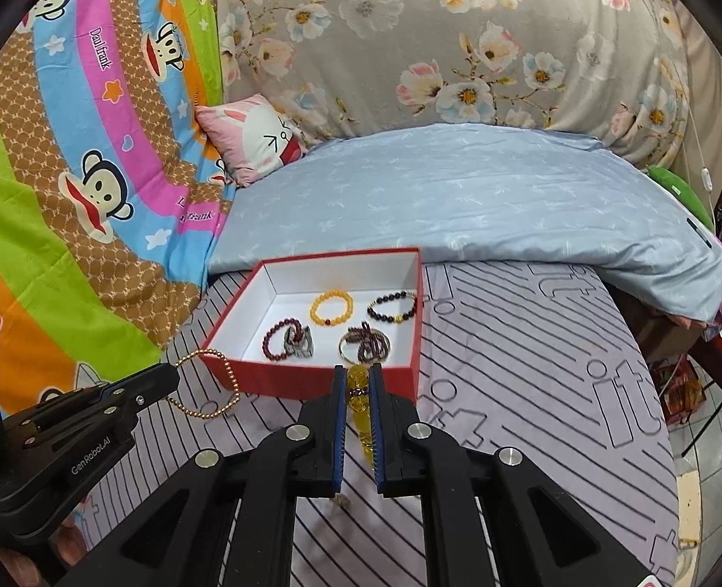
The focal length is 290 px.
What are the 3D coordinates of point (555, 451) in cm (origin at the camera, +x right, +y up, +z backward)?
(17.0, -13.5, -18.8)

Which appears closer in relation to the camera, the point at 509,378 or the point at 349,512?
the point at 349,512

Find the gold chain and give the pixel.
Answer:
(219, 387)

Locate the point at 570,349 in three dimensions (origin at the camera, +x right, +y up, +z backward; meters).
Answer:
(0.230, -0.059, -0.260)

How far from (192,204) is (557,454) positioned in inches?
33.19

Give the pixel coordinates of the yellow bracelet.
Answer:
[359, 411]

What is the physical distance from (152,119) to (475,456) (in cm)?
89.2

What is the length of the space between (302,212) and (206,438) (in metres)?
0.463

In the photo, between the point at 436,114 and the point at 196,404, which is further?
the point at 436,114

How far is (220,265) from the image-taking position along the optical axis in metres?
0.507

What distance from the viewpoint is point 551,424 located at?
0.208m

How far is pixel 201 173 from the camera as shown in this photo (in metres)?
0.737

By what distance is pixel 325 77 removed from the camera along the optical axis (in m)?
0.874

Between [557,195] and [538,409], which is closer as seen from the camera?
[538,409]

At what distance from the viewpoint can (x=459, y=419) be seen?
0.241 m

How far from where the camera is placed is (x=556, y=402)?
22.3cm

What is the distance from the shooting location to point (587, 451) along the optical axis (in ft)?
0.572

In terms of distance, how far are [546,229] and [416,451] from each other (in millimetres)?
453
